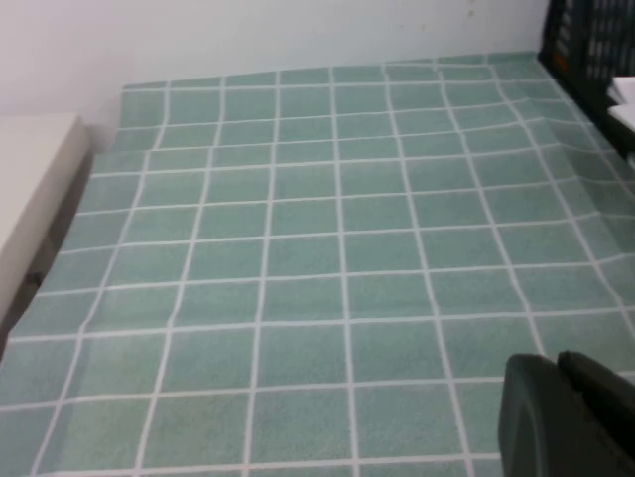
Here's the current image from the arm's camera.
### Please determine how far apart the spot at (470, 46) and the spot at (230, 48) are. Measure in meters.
Around 0.233m.

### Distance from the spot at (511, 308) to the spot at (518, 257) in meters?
Around 0.044m.

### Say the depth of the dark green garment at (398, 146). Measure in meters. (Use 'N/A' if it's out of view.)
N/A

